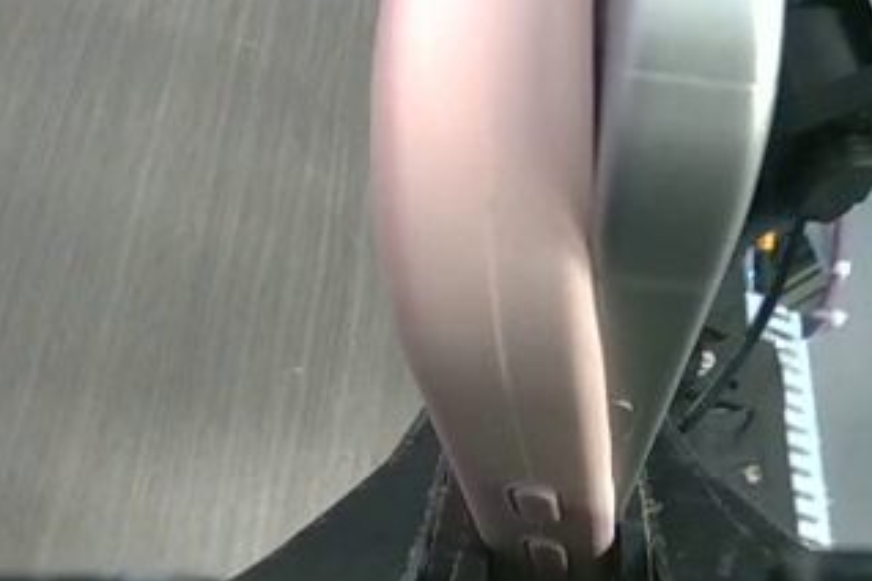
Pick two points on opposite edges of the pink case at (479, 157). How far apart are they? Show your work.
Real size ≈ 1.2 cm
Opposite edges: (373, 160), (590, 155)
Apparent size = sqrt((590 - 373)^2 + (160 - 155)^2) = 217 px
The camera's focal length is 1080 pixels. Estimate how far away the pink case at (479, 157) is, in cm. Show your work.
Depth = focal length * real size / apparent size = 1080 * 1.2 / 217 = 6.0 cm
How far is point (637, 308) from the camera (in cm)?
6.8
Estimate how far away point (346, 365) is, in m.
0.393
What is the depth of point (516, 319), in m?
0.063
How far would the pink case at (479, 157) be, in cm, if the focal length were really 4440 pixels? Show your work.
Depth = focal length * real size / apparent size = 4440 * 1.2 / 217 = 24.6 cm
